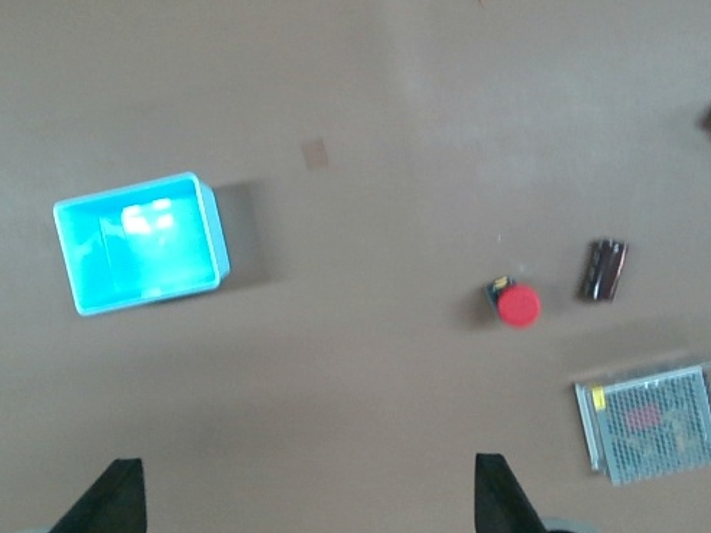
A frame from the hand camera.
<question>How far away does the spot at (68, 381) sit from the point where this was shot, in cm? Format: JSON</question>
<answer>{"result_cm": 60.5}</answer>
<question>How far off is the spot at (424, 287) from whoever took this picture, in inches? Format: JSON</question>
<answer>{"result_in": 23.2}</answer>
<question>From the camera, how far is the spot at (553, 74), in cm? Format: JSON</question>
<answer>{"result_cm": 56.9}</answer>
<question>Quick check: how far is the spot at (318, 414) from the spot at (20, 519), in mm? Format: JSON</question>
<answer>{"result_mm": 356}</answer>
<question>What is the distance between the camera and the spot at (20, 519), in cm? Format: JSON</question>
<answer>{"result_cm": 61.7}</answer>
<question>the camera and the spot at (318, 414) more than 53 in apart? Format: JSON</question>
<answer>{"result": false}</answer>
